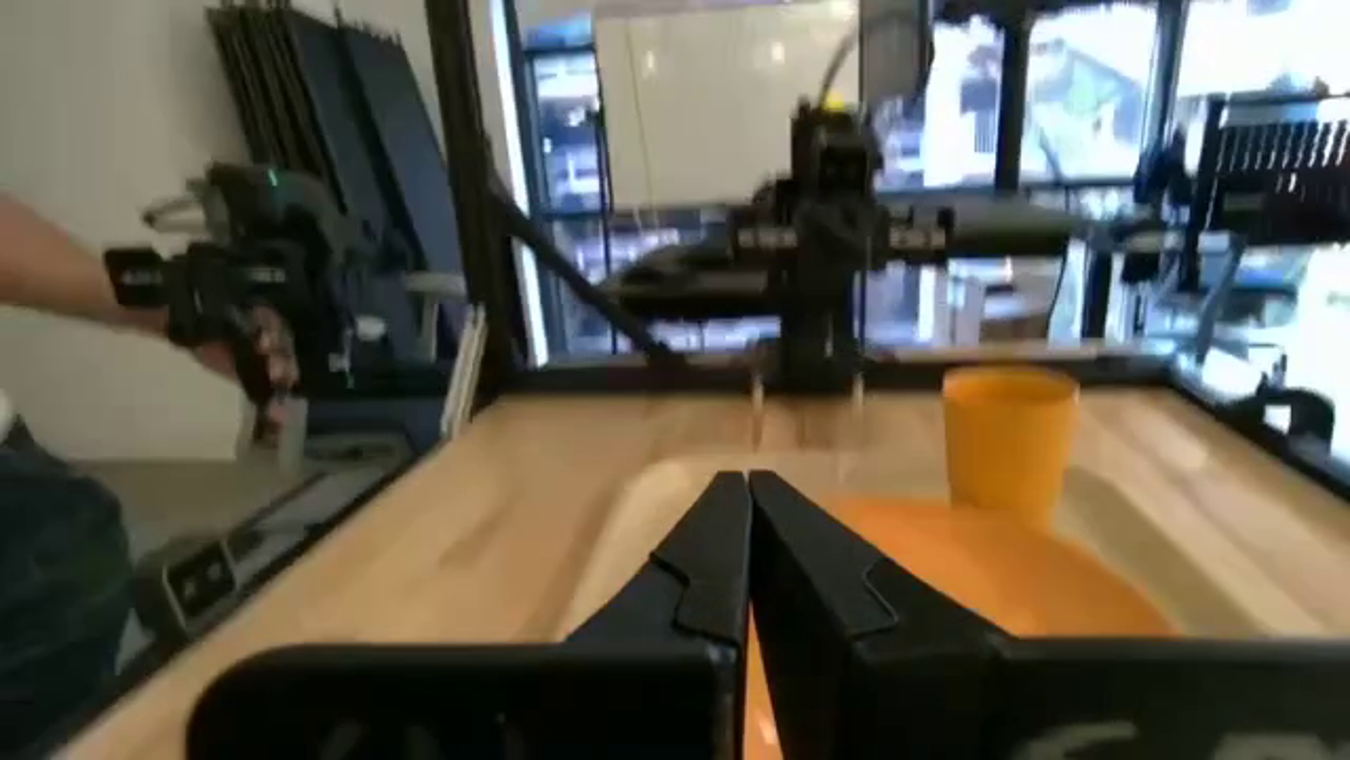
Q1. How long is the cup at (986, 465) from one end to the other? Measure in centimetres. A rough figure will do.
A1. 10

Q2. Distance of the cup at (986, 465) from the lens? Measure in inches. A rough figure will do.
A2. 16

